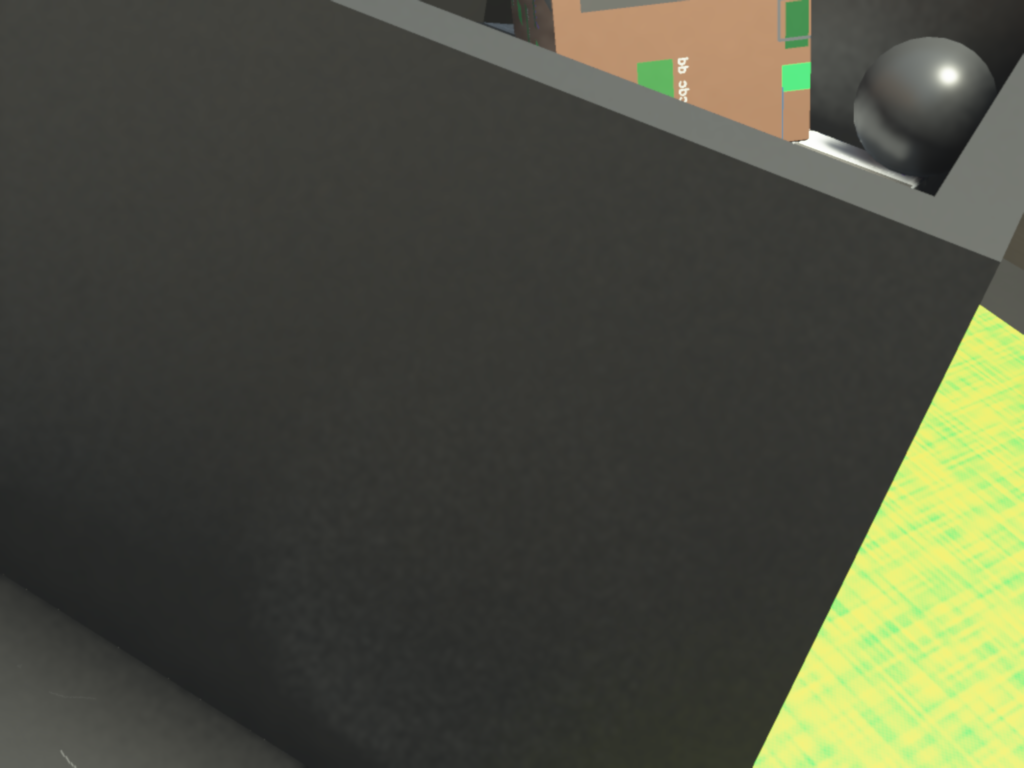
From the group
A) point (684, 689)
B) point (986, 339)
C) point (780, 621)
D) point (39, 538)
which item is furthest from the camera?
point (986, 339)

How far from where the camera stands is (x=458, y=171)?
211 mm

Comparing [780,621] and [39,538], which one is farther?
[39,538]

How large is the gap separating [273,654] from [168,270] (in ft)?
0.369

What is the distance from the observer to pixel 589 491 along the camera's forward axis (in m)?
0.233

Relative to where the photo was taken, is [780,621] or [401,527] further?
[401,527]

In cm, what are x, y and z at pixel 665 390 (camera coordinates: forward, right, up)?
(21.2, 2.7, -0.1)

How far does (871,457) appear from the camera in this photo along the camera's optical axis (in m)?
0.198

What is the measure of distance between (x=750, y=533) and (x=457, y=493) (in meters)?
0.065

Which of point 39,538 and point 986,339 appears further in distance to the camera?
point 986,339

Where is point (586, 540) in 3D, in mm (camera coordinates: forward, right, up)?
(240, 15, -31)

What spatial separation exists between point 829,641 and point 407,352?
0.763ft

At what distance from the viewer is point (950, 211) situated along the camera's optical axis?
0.596 ft

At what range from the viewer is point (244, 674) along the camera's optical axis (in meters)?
0.331

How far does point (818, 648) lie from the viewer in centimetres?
40.5

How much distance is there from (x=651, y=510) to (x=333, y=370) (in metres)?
0.074

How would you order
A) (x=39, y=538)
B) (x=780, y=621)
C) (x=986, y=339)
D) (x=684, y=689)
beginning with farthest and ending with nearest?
1. (x=986, y=339)
2. (x=39, y=538)
3. (x=684, y=689)
4. (x=780, y=621)

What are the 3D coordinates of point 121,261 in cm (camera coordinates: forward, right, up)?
(27.0, -8.8, 2.8)

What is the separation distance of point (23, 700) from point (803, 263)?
10.43 inches

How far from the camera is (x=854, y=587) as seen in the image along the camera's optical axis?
0.430 meters

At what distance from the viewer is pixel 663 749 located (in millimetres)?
259

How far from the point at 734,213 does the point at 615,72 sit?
167 millimetres

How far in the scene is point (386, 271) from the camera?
0.759 feet
